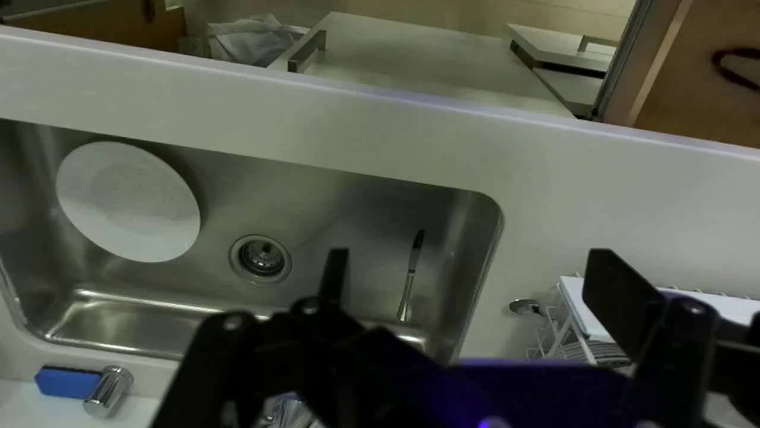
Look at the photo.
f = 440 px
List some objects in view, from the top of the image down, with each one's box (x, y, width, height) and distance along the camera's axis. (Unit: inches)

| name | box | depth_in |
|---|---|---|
| white drawer | [269, 12, 303, 105] | 43.8 |
| stainless steel sink | [0, 121, 502, 240] | 30.8 |
| white plate | [56, 141, 144, 121] | 28.8 |
| chrome faucet | [397, 229, 28, 93] | 33.8 |
| metal sink drain | [229, 235, 63, 49] | 32.0 |
| white dish rack | [525, 274, 235, 95] | 23.3 |
| blue sponge | [34, 366, 68, 34] | 29.6 |
| chrome faucet | [83, 366, 51, 52] | 28.7 |

